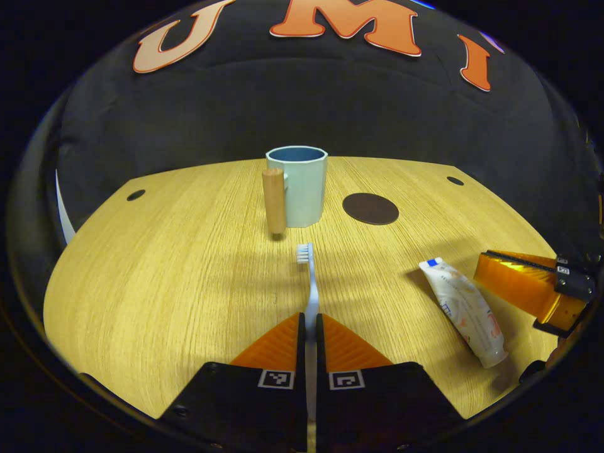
Is it the spot at <394, 238> or the coaster at <370, 208> that's farther from the camera? Reply in plain English.

The coaster at <370, 208> sits farther back.

Who's closer to the camera, the cup at <301, 189> or the spot at <324, 145>? Reply in plain English.

The cup at <301, 189> is closer to the camera.

What depth does the camera see the spot at <301, 178> at, in millimeters? Reply in plain English.

Somewhere near 229 millimeters.

How far into the scene is the spot at <430, 112>, counting from the camera, in millimeters? Reply in plain English.

Maybe 412 millimeters.

How far is the spot at <473, 236> from where the picture was taken, in millimeters? Reply in plain English.

About 260 millimeters from the camera.

